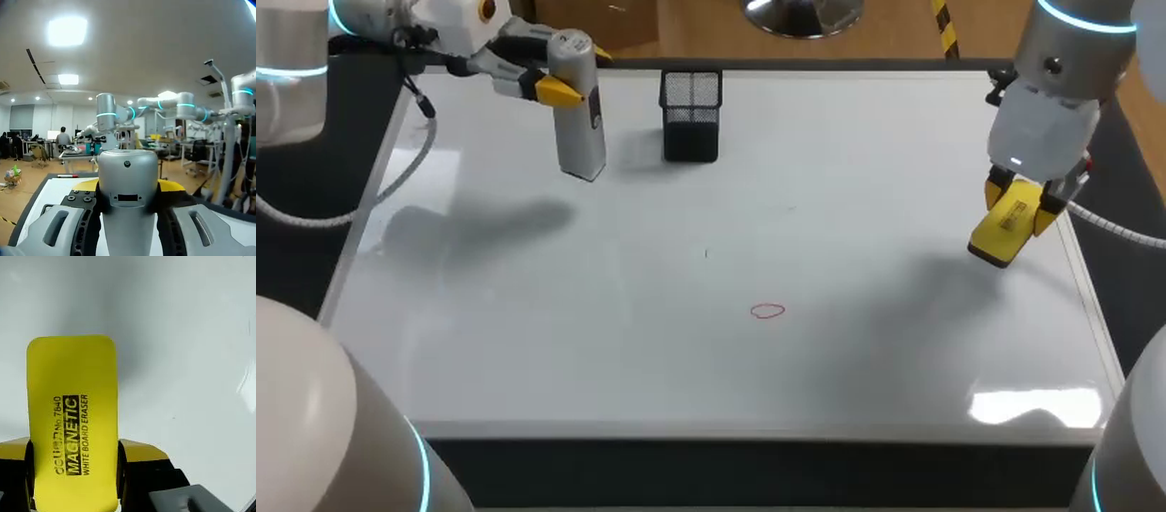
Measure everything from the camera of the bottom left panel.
The eraser @ (x=71, y=409) is how far from the camera?
3.5 inches
Let me know the depth of pixel (x=71, y=491).
3.4 inches
Can you tell how far pixel (x=101, y=361) is from the camera?
3.7 inches
In terms of depth, which comes first from the camera: pixel (x=226, y=373) or pixel (x=86, y=489)?
pixel (x=86, y=489)
